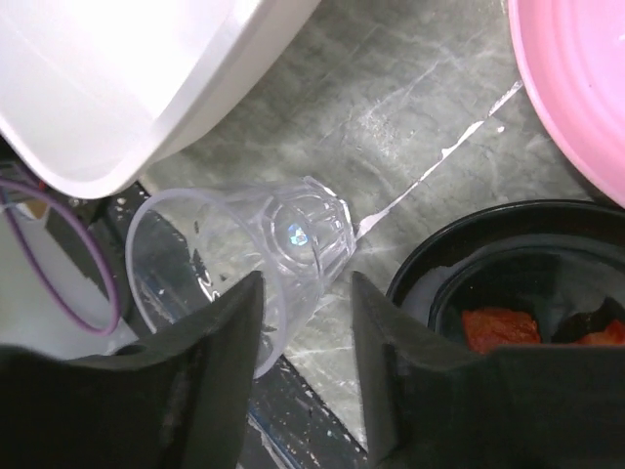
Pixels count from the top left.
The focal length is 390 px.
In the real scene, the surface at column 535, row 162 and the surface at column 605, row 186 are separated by 3.6 centimetres, point to point.
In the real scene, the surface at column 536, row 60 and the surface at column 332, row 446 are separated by 25.9 centimetres, point to point.
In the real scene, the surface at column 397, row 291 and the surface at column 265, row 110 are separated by 12.4 centimetres, point to point.
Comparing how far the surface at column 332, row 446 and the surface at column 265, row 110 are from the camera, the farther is the surface at column 332, row 446.
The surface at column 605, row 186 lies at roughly 13.3 centimetres from the camera.
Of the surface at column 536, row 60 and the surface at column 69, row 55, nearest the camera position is the surface at column 536, row 60.
